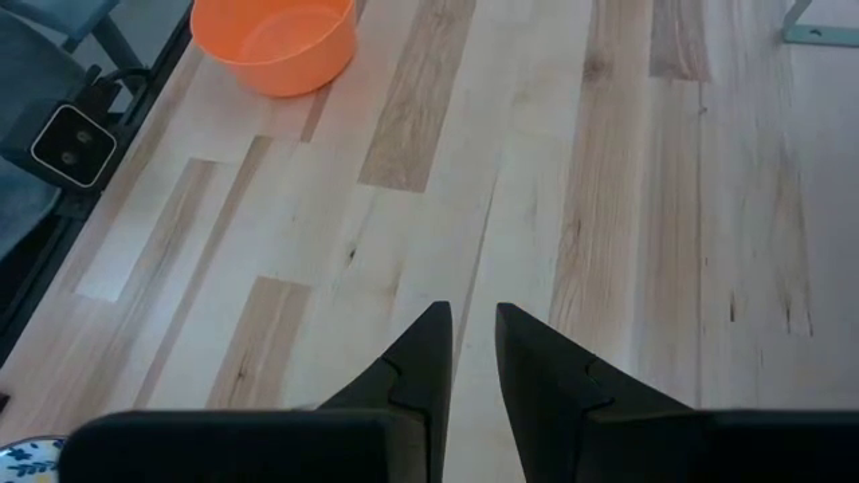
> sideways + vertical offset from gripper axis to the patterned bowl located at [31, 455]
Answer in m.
You'd move 0.187 m to the left and 0.099 m down.
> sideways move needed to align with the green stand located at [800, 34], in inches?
Just about 9.5 in to the right.
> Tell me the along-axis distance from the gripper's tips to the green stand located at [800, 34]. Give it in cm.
About 23.0 cm along the axis.
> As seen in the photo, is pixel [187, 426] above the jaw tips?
No.
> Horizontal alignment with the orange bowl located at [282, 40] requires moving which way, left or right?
Easy: left.
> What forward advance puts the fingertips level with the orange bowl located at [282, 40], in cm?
28.8 cm more.
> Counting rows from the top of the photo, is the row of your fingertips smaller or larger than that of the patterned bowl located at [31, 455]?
The row number is smaller for the fingertips.
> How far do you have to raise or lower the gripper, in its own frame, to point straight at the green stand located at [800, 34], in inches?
The up/down move of the end effector in its own frame that lines it up with the green stand located at [800, 34] is 3.4 in up.
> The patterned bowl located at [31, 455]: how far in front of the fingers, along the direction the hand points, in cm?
5.0 cm in the pointing direction.
